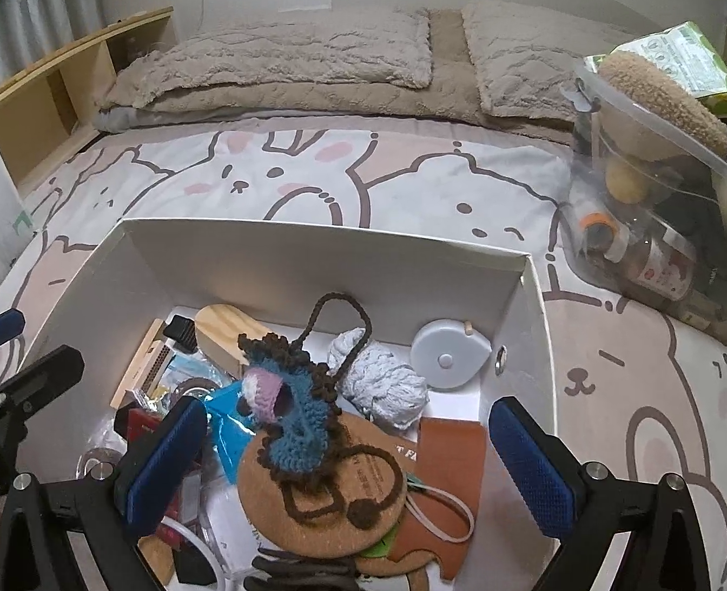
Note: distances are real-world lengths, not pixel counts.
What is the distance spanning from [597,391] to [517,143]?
0.45 meters

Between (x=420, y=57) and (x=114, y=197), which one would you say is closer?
(x=114, y=197)

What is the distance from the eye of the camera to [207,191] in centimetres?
41.9

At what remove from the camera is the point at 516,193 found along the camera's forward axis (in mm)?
397

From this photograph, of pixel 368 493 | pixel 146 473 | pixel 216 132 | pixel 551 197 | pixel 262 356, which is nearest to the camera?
pixel 146 473

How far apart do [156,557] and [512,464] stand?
0.757 ft

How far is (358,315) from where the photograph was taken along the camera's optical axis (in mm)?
241

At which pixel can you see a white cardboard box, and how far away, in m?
(324, 251), 0.206 m

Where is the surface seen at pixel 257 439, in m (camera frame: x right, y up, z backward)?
(-0.062, -0.085, -0.177)

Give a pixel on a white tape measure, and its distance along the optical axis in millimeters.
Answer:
(447,356), 227 millimeters

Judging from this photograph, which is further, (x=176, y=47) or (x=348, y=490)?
(x=176, y=47)

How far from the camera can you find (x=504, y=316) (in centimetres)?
20.9

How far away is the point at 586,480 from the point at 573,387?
0.22m

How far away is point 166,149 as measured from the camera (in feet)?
1.66

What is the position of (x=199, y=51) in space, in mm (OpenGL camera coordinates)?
(-345, 532, -511)

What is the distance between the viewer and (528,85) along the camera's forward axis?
48.0 centimetres

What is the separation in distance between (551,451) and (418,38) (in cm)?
78.7

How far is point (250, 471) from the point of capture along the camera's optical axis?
0.16 m

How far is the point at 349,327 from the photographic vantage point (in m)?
0.25

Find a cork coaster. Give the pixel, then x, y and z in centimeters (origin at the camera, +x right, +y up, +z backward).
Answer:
(322, 500), at (-2.1, -10.8, -15.2)
